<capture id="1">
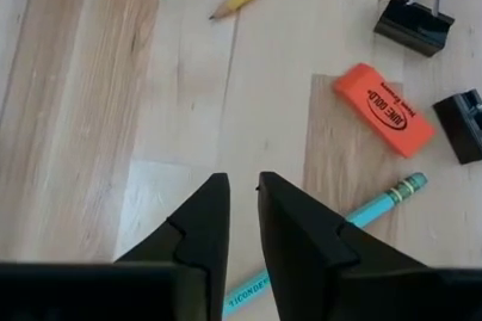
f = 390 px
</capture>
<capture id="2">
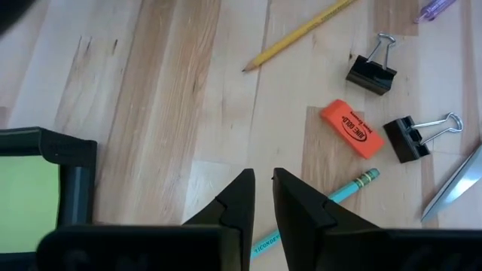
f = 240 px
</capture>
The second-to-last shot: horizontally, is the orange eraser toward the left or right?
Right.
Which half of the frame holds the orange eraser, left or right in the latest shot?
Right.
